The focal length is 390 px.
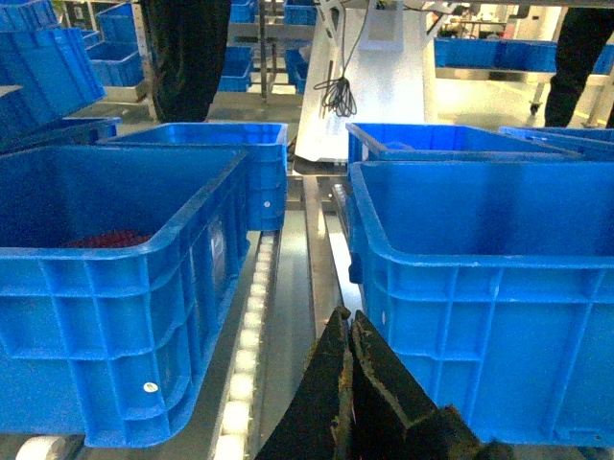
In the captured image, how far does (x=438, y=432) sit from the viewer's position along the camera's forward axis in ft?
0.208

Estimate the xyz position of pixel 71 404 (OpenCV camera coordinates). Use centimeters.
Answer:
(-17.7, 12.1, 27.9)

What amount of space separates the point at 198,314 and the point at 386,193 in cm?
30.9

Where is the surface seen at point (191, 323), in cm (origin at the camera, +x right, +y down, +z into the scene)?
(-10.6, 7.2, 32.8)

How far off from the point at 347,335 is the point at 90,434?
285mm

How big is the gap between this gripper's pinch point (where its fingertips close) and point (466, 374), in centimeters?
21.2

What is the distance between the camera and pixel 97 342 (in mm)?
255

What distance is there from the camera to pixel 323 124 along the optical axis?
1.290m

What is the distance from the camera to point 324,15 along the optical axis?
1.157 metres

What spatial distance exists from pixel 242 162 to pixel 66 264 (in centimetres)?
34.3

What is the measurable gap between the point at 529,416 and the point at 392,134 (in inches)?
33.87

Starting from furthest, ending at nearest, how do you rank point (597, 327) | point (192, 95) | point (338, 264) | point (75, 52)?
point (192, 95) > point (75, 52) > point (338, 264) > point (597, 327)

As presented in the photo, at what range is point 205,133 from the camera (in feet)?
3.259

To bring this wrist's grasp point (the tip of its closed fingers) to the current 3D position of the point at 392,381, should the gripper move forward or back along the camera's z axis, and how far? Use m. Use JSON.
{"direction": "back", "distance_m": 0.027}

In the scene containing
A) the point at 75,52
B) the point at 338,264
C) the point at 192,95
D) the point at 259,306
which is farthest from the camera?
the point at 192,95

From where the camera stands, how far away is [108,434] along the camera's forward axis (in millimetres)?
285

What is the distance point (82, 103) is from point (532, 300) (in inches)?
37.64

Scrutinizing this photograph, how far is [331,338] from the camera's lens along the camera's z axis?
85 mm

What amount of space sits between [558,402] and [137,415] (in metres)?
0.301

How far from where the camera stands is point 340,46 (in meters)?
1.213

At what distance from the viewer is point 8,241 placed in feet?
1.707

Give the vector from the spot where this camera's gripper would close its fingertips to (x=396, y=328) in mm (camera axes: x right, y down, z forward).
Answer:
(46, 38, 163)

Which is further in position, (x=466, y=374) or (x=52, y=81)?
(x=52, y=81)

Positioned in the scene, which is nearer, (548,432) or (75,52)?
(548,432)

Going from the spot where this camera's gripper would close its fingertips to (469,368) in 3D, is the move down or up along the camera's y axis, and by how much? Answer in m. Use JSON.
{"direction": "down", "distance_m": 0.069}

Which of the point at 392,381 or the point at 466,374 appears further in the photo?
the point at 466,374

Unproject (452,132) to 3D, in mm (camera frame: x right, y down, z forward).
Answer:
(364, -285, 1038)
